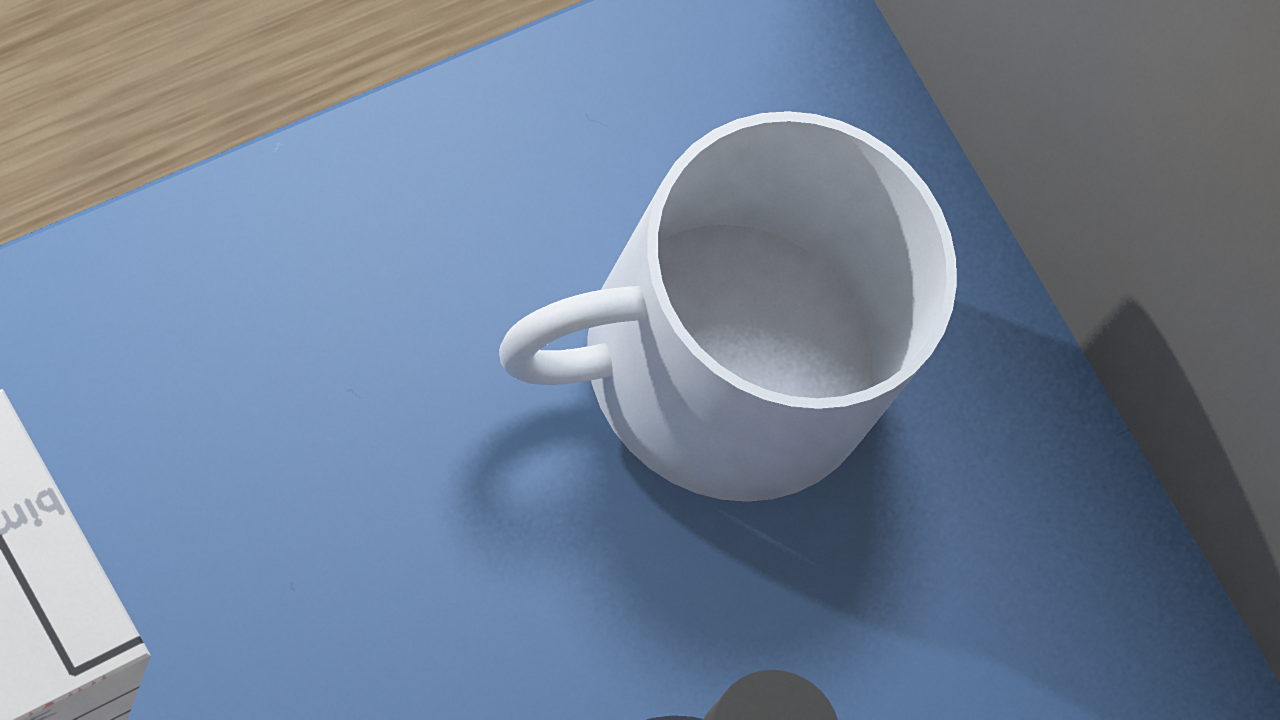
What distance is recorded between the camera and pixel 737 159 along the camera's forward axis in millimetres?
1126

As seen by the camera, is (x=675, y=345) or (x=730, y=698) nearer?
(x=730, y=698)

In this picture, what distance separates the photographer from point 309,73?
194.9cm

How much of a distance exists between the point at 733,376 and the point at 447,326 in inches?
4.43

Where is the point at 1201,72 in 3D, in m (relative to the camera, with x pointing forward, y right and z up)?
(1.064, 0.154, 0.079)

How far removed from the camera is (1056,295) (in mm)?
1192

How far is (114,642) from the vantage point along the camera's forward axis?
87.8 cm

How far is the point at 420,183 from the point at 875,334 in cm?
14.4

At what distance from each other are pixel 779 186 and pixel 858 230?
0.03 meters

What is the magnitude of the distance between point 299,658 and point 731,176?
7.45 inches

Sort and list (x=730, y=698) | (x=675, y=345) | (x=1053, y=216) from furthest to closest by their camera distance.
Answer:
(x=1053, y=216)
(x=675, y=345)
(x=730, y=698)

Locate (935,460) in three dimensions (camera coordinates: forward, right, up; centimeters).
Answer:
(116.7, 8.9, -3.0)

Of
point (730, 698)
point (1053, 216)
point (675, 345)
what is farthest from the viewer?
point (1053, 216)

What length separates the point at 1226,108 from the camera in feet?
3.48

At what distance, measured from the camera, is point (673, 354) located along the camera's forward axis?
3.554 ft

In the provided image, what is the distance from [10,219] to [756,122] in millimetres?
854

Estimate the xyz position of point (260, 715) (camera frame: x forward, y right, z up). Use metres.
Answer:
(1.093, -0.107, -0.100)

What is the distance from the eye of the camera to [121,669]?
2.876ft

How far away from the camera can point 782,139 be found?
1117 mm

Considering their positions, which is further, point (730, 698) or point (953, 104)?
point (953, 104)

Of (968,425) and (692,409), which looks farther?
(968,425)

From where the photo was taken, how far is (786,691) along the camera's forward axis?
0.88 m

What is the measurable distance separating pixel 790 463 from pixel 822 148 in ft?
0.30
